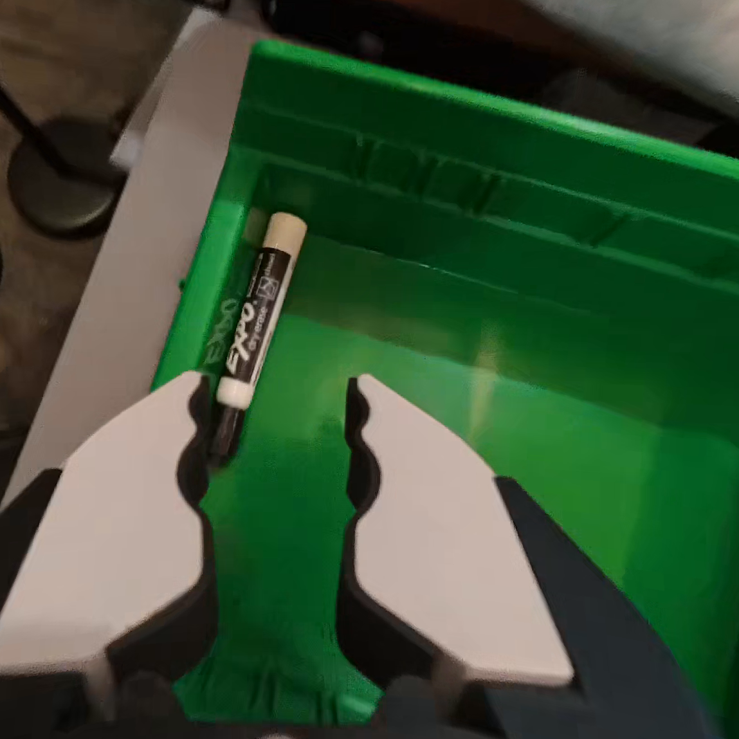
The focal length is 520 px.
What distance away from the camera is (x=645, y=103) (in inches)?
11.67

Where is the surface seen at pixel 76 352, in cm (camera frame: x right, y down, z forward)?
(-14.9, -0.8, 24.0)

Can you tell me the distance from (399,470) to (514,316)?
0.189 m

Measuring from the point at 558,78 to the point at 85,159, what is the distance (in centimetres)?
93.3

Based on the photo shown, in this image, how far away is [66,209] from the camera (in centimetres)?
91.0

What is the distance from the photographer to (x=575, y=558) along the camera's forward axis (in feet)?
0.274

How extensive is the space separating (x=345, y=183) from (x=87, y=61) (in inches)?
43.21

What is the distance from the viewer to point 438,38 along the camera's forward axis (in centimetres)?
29.2

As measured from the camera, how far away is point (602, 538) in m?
0.258

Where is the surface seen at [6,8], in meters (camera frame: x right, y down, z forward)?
(-0.741, -0.725, 0.993)

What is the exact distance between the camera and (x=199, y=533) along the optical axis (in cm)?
7.6

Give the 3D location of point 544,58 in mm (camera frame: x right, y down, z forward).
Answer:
(79, -148, 284)

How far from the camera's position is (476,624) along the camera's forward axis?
70 millimetres

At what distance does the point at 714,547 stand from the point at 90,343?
312mm

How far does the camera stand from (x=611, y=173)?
0.622 ft

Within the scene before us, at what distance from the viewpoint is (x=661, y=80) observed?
22.7cm

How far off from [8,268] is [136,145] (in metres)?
0.580
